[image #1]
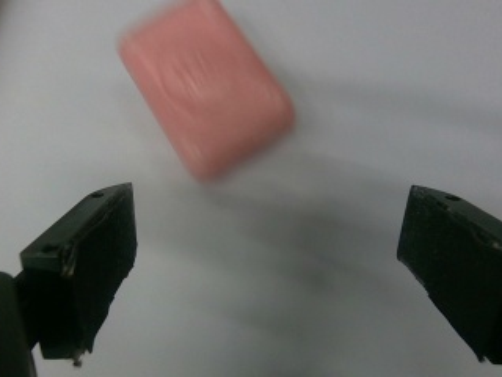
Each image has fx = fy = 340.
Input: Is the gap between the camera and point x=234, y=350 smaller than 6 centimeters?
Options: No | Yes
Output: No
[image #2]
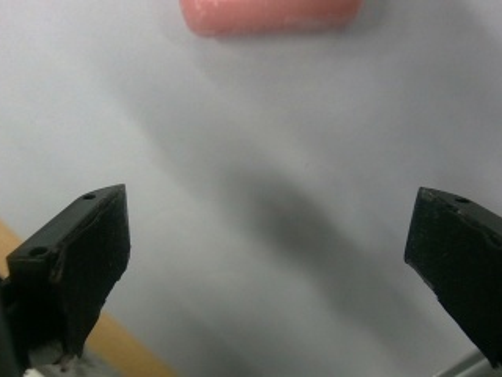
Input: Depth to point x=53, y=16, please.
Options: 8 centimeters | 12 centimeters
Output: 12 centimeters
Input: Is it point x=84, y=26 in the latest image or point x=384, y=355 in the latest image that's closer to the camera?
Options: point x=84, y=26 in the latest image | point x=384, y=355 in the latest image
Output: point x=84, y=26 in the latest image
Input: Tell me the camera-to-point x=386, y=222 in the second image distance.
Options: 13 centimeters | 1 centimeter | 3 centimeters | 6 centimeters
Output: 13 centimeters
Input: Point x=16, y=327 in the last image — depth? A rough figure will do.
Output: 6 centimeters
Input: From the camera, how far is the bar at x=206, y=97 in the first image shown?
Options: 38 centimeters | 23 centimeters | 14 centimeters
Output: 14 centimeters
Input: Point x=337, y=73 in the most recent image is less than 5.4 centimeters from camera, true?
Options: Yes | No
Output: No
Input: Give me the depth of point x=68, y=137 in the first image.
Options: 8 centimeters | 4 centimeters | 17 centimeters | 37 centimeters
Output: 17 centimeters
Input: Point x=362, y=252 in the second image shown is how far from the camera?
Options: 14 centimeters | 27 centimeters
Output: 14 centimeters
